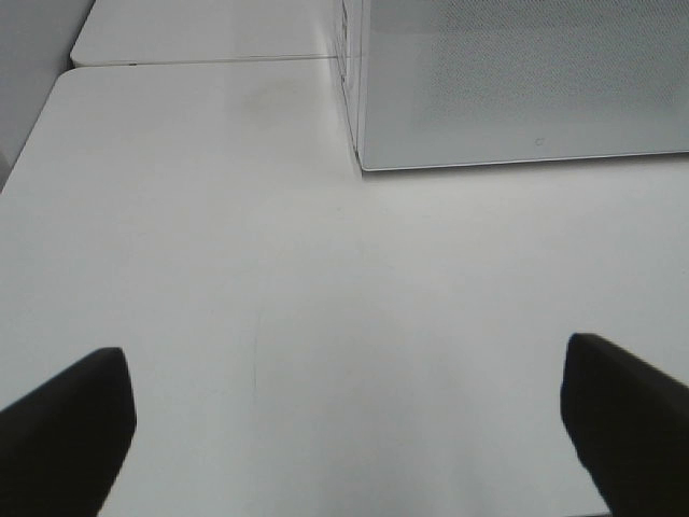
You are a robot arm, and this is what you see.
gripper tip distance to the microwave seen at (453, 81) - 39.7 centimetres.
